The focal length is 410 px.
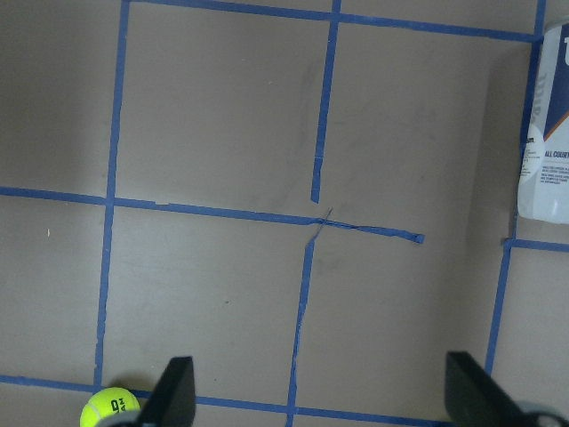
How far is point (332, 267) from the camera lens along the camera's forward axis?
501mm

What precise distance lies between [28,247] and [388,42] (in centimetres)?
49.5

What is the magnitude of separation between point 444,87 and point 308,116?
0.536 feet

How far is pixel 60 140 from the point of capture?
48.8 centimetres

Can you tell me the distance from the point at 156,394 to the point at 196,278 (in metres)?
0.391

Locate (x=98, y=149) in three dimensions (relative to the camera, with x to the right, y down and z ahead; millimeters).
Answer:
(-222, -77, 489)

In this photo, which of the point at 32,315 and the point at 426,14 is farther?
the point at 32,315

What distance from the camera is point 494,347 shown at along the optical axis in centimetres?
50.9

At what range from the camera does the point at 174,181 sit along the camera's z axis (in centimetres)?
49.2

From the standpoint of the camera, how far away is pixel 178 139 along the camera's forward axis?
488 millimetres

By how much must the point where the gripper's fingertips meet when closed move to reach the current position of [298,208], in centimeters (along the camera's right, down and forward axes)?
(0.3, -6.5, 33.4)

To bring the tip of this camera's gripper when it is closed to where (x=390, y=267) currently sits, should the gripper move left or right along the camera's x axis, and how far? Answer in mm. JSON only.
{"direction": "right", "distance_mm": 115}

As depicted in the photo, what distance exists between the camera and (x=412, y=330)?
50.7 centimetres

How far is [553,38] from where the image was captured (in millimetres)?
437

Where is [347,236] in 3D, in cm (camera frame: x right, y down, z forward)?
(7.4, 2.5, 49.7)

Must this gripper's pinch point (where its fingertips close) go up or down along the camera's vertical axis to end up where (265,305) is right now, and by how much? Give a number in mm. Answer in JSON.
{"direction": "down", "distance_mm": 53}

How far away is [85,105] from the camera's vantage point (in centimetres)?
48.5

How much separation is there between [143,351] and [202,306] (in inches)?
3.70

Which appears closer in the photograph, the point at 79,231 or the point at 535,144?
the point at 535,144

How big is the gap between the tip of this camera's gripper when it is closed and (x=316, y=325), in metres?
0.356

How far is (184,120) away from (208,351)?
0.283 meters

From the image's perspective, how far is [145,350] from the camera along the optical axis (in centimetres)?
51.1

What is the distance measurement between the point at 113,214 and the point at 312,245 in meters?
0.242

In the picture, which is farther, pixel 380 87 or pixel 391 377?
pixel 391 377

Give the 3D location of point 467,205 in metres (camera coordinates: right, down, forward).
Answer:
(0.217, -0.012, 0.494)
